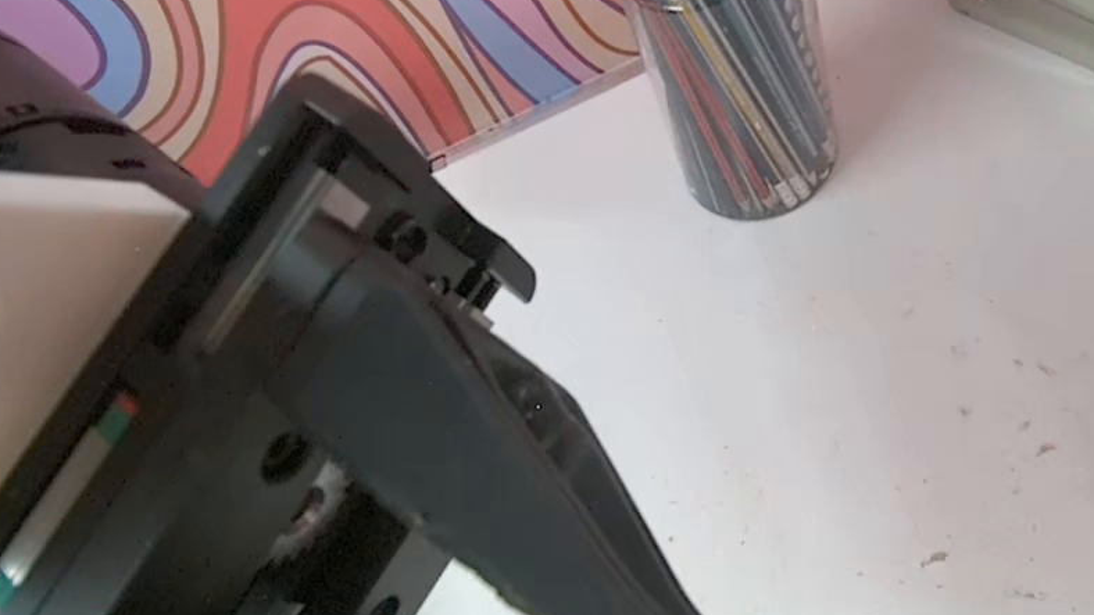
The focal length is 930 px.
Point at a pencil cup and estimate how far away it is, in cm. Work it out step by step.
Location: (718, 25)
Opposite edges: (659, 94), (818, 55)
Size in pixels = sqrt((818 - 659)^2 + (94 - 55)^2) = 164 px
Physical size ≈ 7.7 cm
Depth = focal length * physical size / size in pixels = 930 * 7.7 / 164 = 43.7 cm
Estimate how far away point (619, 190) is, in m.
0.53
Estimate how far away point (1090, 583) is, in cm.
35.2
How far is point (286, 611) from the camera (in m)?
0.15
